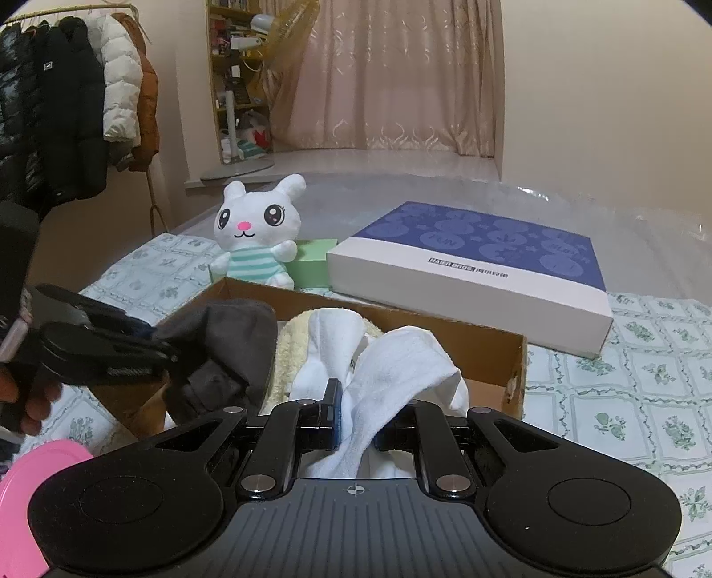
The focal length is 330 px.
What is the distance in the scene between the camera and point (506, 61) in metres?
0.793

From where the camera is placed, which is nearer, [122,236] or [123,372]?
[123,372]

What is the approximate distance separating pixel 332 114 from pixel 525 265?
6.050 feet

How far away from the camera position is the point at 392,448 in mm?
98

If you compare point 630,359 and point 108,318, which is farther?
point 630,359

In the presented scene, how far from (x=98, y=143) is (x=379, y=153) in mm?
1352

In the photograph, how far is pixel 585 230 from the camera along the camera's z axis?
2.037 ft

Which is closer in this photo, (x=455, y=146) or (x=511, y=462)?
(x=511, y=462)

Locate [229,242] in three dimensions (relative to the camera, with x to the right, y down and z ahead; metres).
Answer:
(-0.166, -0.085, 0.410)

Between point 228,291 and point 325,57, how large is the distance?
6.322 ft

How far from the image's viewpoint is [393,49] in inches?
57.27

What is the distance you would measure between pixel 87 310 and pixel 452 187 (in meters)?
0.932

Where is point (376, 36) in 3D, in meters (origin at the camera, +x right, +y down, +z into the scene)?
(0.116, -1.544, 1.430)

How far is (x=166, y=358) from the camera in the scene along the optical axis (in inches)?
7.64

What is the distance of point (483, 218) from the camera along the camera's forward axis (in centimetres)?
53.3

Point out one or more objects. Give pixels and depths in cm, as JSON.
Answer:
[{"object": "white cotton cloth", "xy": [392, 369], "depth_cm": 12.4}]

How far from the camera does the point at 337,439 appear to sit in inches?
3.97

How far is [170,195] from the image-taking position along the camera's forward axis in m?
1.474
